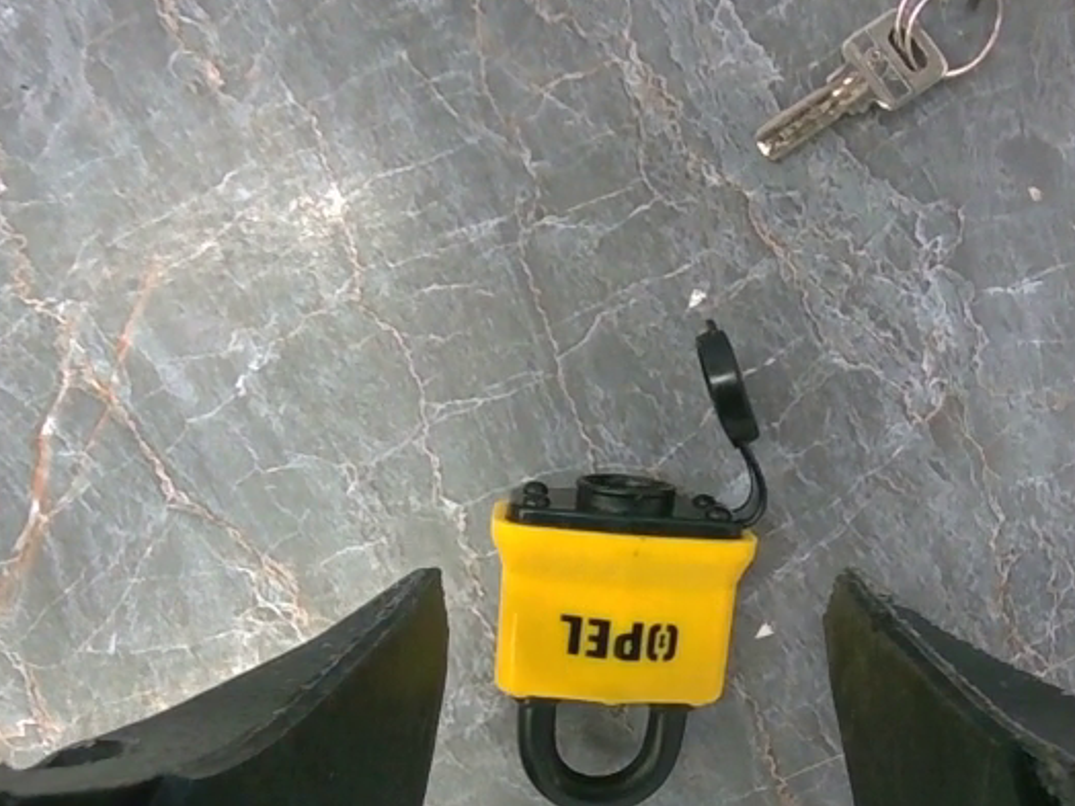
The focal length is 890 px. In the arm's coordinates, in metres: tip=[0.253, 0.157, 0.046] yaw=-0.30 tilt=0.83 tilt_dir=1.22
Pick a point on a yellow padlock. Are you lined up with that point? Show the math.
Yellow padlock: at (618, 614)
Spot straight below the gripper: (633, 574)
Error right in the picture ≈ -0.003 m
Error up in the picture ≈ -0.008 m
Picture right, in the arm's axes = (cos(yaw), sin(yaw)) = (cos(-0.30), sin(-0.30)) = (0.955, -0.296)
Picture up, in the arm's axes = (-sin(yaw), cos(yaw)) = (0.296, 0.955)
Move = error right · picture right + error up · picture up = -0.003 · (0.955, -0.296) + (-0.008) · (0.296, 0.955) = (-0.005, -0.007) m
New position = tip + move = (0.253, 0.157) + (-0.005, -0.007) = (0.248, 0.150) m
Distance to move = √((-0.005)² + (-0.007)²) = 0.009 m
Lined up (within 0.02 m)? 0.009 < 0.02, so yes
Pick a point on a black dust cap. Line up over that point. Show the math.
Black dust cap: at (721, 380)
Spot straight below the gripper: (633, 574)
Error right in the picture ≈ 0.017 m
Error up in the picture ≈ 0.034 m
Picture right, in the arm's axes = (cos(yaw), sin(yaw)) = (cos(-0.30), sin(-0.30)) = (0.955, -0.296)
Picture up, in the arm's axes = (-sin(yaw), cos(yaw)) = (0.296, 0.955)
Move = error right · picture right + error up · picture up = 0.017 · (0.955, -0.296) + 0.034 · (0.296, 0.955) = (0.026, 0.027) m
New position = tip + move = (0.253, 0.157) + (0.026, 0.027) = (0.279, 0.184) m
Distance to move = √(0.026² + 0.027²) = 0.037 m
Lined up before the move (within 0.02 m)? 0.037 ≥ 0.02, so no
